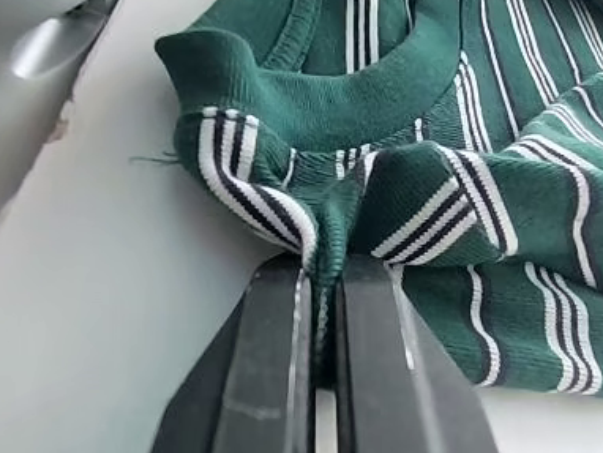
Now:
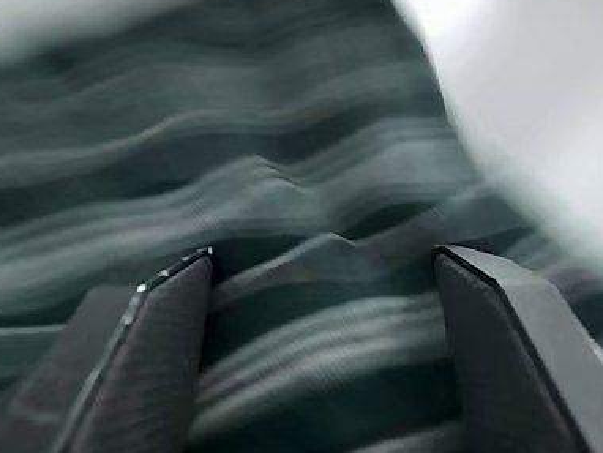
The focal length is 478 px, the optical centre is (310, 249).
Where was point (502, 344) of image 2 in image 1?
on the gripper
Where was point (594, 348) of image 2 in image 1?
on the gripper
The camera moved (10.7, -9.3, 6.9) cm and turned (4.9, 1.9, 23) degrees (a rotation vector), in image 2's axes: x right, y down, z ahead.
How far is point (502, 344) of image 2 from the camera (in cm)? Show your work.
Match in image 1: it moves with the camera, so can't triangulate
Depth ≈ 6.3 cm
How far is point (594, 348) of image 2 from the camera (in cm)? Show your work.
Match in image 1: it moves with the camera, so can't triangulate
Depth ≈ 5.8 cm
